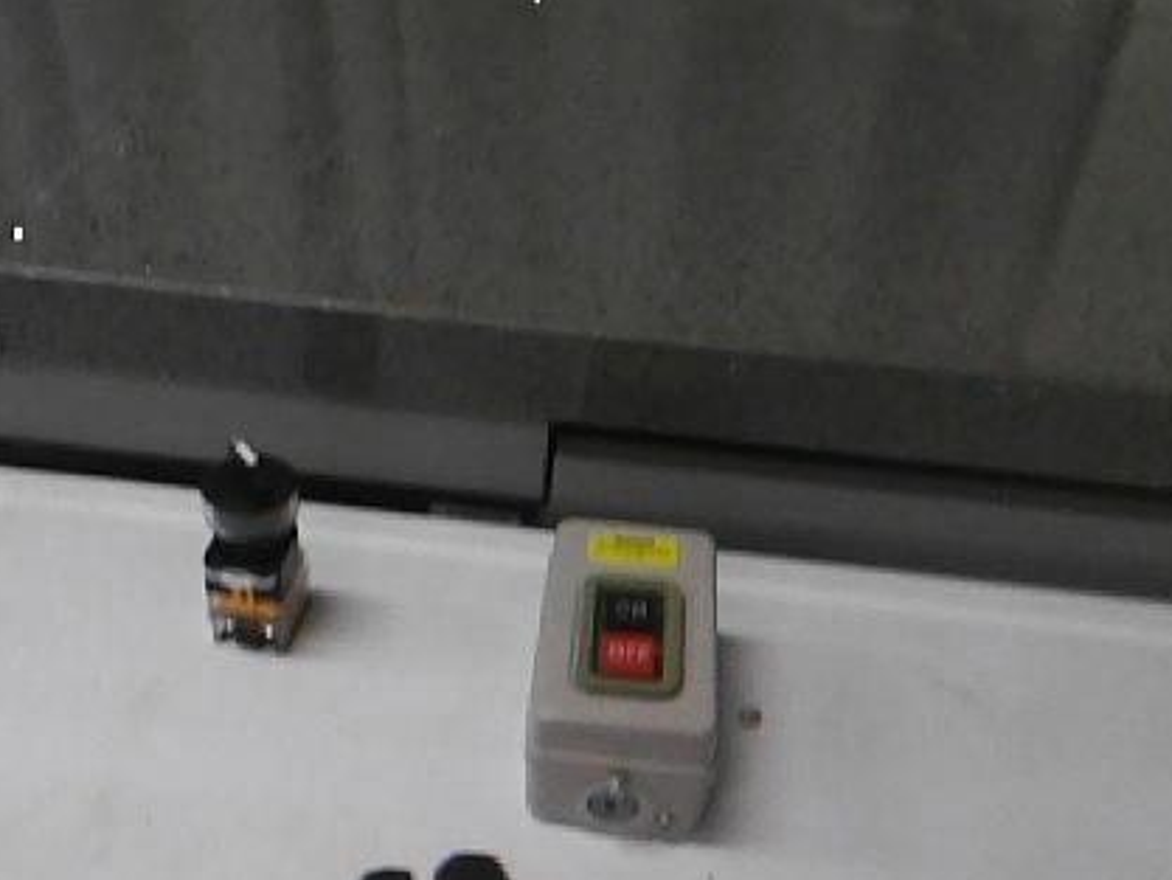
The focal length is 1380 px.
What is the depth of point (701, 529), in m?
0.572
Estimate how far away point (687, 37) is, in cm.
73.6
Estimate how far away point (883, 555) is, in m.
0.558
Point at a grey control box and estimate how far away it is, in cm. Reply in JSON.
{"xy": [625, 709], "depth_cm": 42.3}
